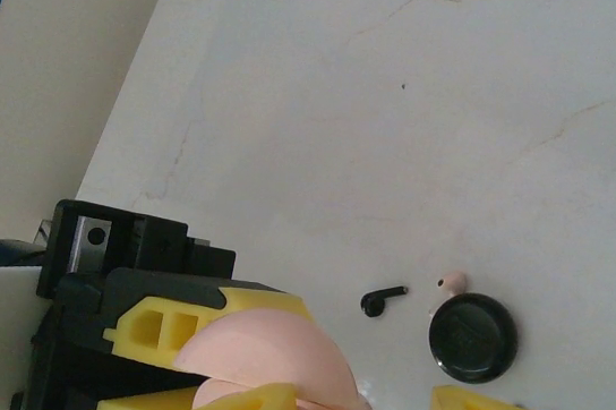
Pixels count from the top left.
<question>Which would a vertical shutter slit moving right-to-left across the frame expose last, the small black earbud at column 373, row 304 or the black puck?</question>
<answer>the small black earbud</answer>
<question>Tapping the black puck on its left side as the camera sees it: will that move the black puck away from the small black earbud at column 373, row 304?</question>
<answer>yes</answer>
